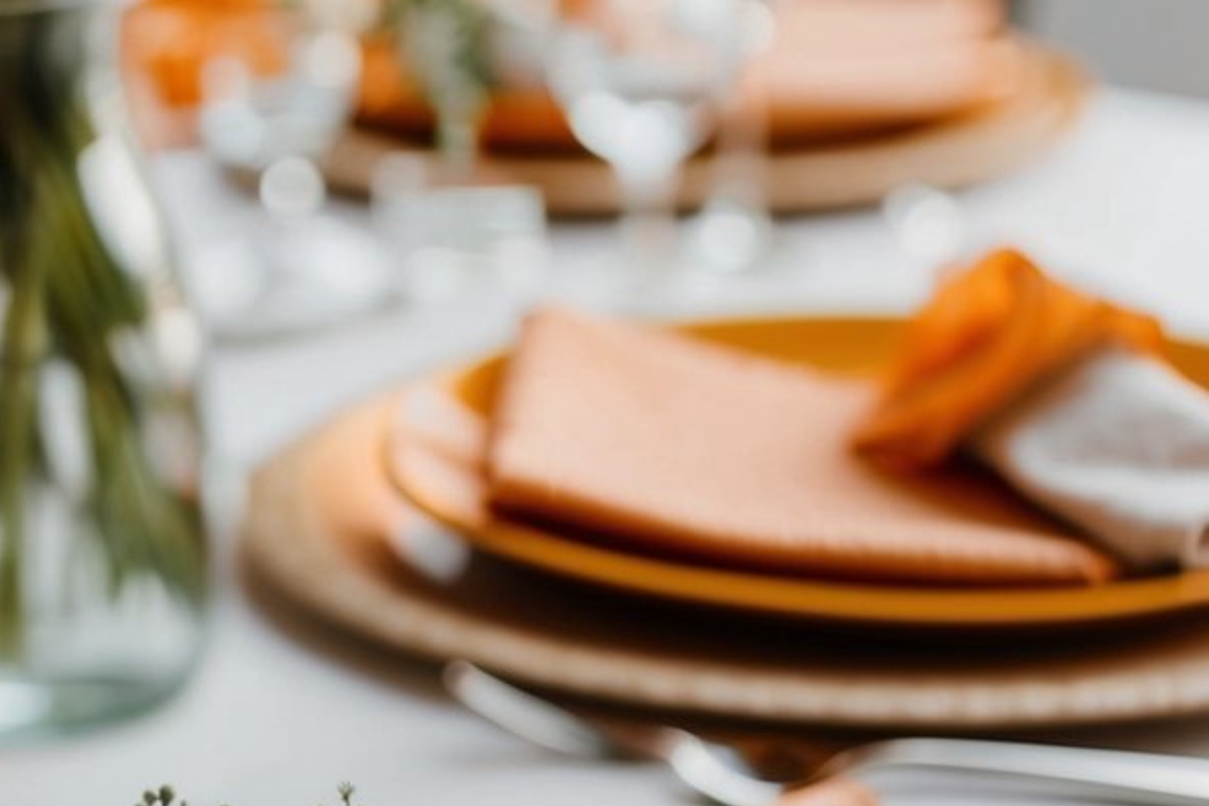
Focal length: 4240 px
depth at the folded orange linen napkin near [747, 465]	95.9 cm
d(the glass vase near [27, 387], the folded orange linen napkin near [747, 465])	17.2 cm
